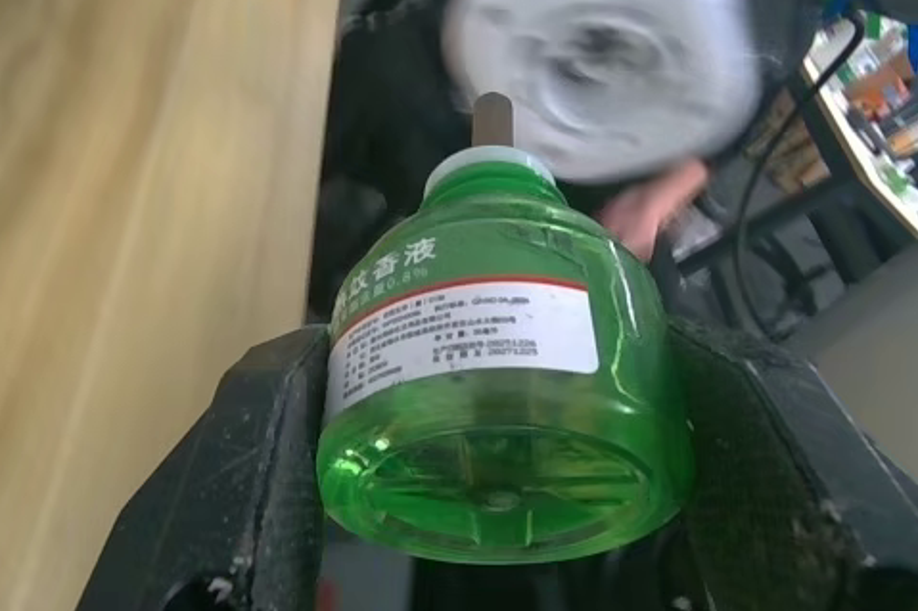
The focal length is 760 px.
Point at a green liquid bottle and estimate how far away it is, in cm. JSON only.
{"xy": [504, 420], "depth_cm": 7.1}
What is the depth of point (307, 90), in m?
0.501
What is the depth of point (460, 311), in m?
0.077
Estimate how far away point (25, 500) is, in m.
0.268
